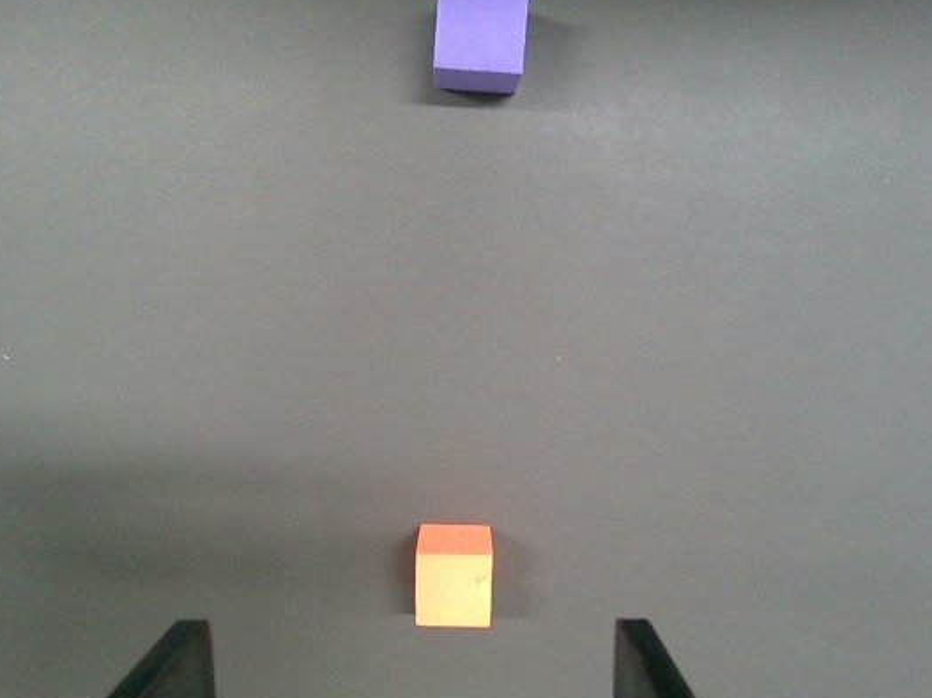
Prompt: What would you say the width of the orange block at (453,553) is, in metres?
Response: Approximately 0.058 m.

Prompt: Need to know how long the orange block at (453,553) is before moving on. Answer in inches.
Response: Approximately 3.2 in.

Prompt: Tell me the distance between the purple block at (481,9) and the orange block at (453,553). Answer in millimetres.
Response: Approximately 393 mm.

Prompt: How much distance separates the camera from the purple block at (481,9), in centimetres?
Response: Approximately 45.7 cm.

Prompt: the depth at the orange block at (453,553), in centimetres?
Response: Approximately 54.0 cm.

